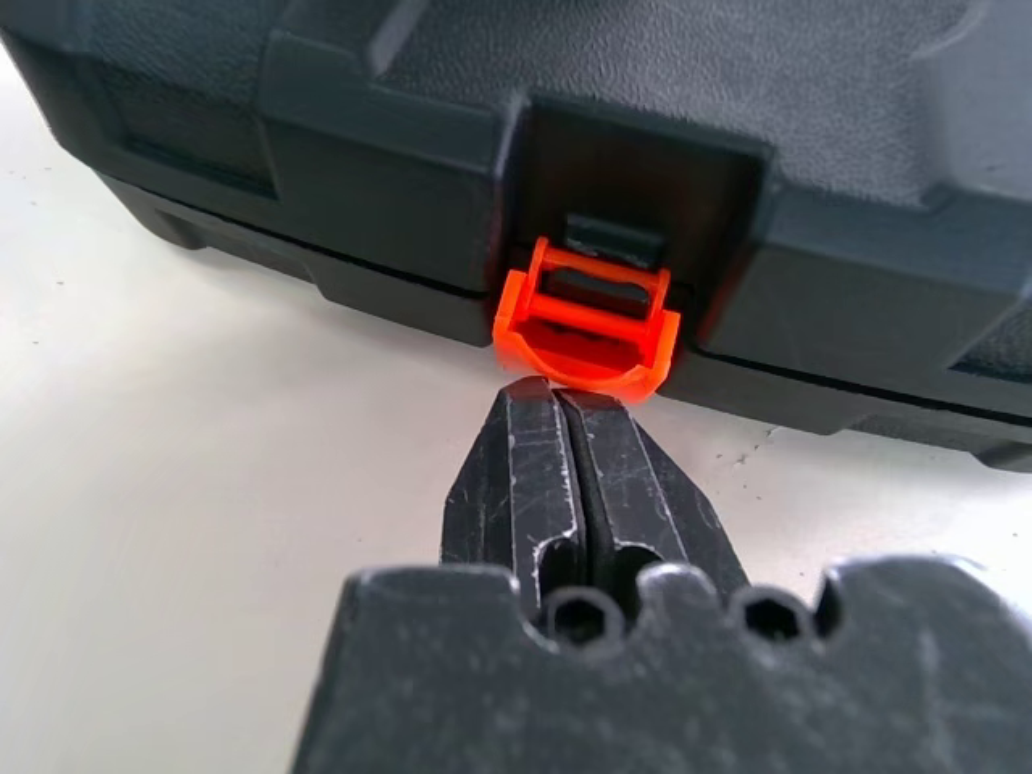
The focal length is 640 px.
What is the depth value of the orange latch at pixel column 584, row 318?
9.9 centimeters.
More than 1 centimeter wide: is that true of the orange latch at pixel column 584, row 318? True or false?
True.
